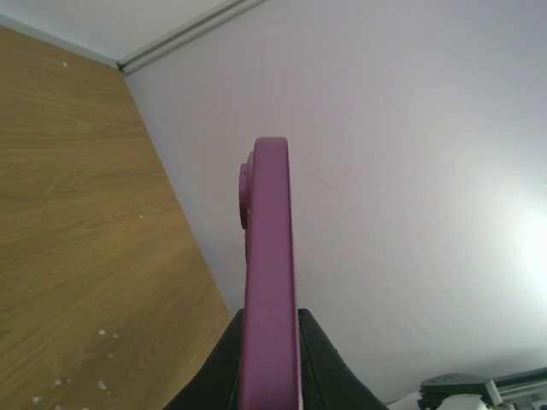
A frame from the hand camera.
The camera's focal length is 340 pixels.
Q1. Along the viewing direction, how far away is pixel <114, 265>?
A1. 49.1 centimeters

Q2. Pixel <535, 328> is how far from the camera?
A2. 74.8 centimeters

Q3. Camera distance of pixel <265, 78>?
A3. 73.4 centimeters

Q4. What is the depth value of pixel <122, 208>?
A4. 55.5 centimeters

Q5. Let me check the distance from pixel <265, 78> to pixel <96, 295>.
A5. 54.3 centimeters

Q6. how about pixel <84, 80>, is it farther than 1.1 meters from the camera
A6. No

